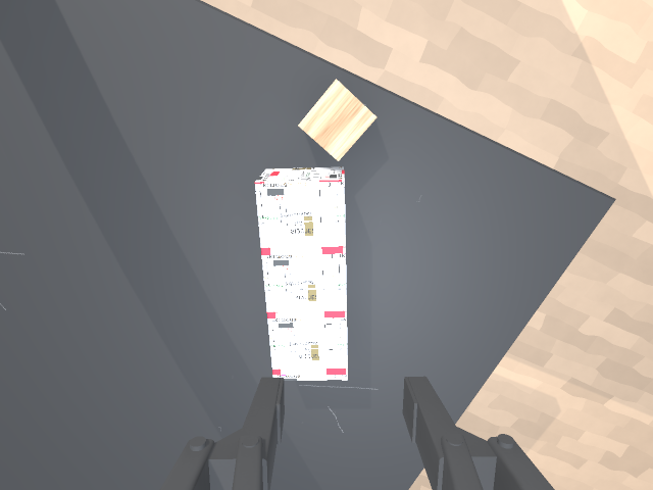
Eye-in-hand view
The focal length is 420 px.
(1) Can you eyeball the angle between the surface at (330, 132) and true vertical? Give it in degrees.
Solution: 90
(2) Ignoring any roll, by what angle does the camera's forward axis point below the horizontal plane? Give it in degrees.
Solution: 69
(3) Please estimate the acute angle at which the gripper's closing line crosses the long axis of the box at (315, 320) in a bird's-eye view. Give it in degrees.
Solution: 88
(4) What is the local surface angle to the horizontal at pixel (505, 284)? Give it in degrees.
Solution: 0
